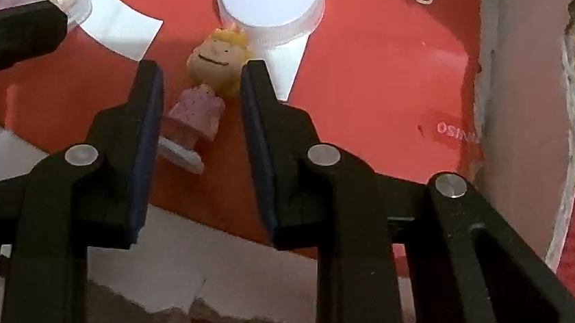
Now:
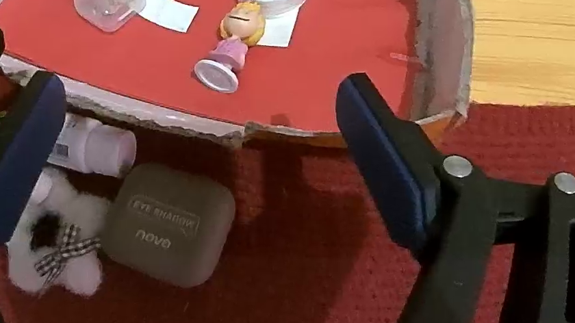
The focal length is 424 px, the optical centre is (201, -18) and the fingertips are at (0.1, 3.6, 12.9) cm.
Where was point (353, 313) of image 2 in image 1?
out of view
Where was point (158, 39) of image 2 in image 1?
[104, 68]
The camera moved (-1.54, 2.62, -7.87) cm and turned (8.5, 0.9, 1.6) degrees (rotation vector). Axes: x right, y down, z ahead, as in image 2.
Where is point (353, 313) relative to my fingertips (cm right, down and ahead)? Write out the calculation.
Same point in image 1: out of view, so can't triangulate
Estimated depth ≈ 12.2 cm
Right of the camera ≈ 6.1 cm
Down from the camera ≈ 13.2 cm
Offset = (right, down, depth) − fingertips = (6.1, 13.2, 12.2) − (0.1, 3.6, 12.9) = (6.0, 9.6, -0.7) cm
Would the fingertips close on that exact spot? no
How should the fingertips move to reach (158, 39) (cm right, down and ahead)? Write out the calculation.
Same point in image 1: (104, 68)
Lens distortion: small
Without the rotation = (104, 68) rotated by (-8.5, -0.9, -1.6) degrees = (96, 139)
Shift in y = 139 − 39 = 100 px
Pixels from centre = 139 − (-18) = 157 px
Depth = (focal length × move down − pixels from centre × move ahead) ÷ shift = (424 × 2.62 − 157 × (-7.87)) ÷ 100 = (1110.88 − (-1235.59)) ÷ 100 = 2346.47 ÷ 100 = 23.5 cm
Right of the camera = (x − centre x) × depth ÷ focal length = (158 − 201) × 23.5 ÷ 424 = -2.4 cm
Down from the camera = (y − centre y) × depth ÷ focal length = (39 − (-18)) × 23.5 ÷ 424 = 3.2 cm
Offset = (right, down, depth) − fingertips = (-2.4, 3.2, 23.5) − (0.1, 3.6, 12.9) = (-2.5, -0.4, 10.6) cm
Would the fingertips close on that exact spot? no
